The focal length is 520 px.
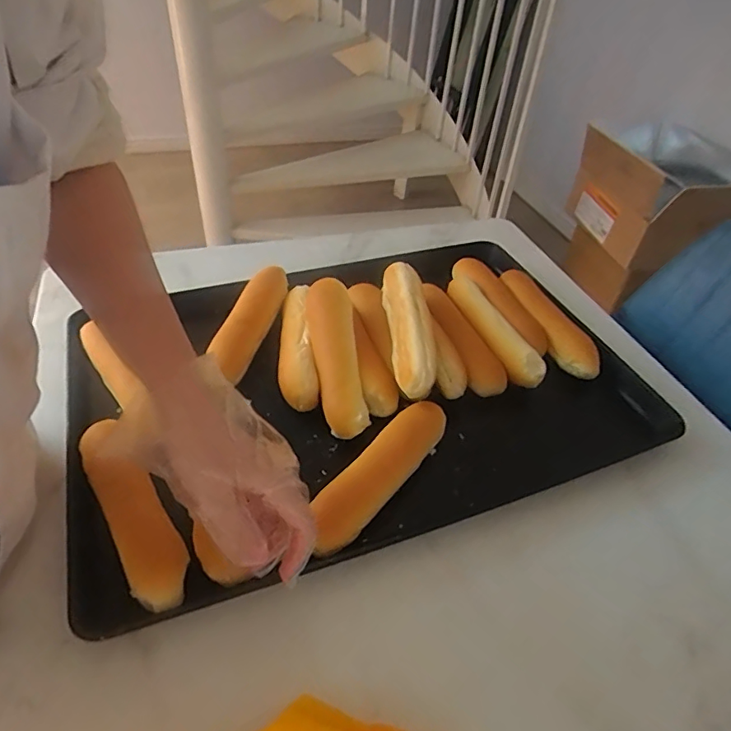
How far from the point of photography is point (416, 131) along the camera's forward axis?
1937mm

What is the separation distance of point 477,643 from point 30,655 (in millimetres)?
333

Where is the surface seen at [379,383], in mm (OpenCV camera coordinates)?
(15, 19, 555)

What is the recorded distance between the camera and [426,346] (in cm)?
51.6

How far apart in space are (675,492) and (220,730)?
1.437ft

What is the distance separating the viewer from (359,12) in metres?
1.95

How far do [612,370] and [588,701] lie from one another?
0.33m

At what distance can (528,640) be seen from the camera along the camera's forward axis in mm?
406

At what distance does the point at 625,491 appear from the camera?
0.49 meters

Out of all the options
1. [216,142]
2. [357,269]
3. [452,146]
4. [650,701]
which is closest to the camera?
[650,701]

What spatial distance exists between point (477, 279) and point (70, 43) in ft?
1.61

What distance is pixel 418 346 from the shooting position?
0.52m

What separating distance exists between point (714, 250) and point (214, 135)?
4.745 feet

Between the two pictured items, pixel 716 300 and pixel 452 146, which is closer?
pixel 716 300

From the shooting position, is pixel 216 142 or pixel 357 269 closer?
pixel 357 269

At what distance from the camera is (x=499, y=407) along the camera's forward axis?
1.843 ft

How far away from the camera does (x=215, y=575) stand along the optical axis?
0.40 m

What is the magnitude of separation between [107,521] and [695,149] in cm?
129.3

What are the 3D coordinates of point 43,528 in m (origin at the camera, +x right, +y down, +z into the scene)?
(-0.271, 0.137, 0.436)

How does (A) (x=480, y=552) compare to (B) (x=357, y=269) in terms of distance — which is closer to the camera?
(A) (x=480, y=552)

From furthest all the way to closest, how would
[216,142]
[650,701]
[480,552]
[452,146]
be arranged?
[452,146] > [216,142] > [480,552] > [650,701]

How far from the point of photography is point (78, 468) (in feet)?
1.50

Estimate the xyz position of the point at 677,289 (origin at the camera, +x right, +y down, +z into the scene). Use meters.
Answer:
(0.385, -0.094, 0.640)
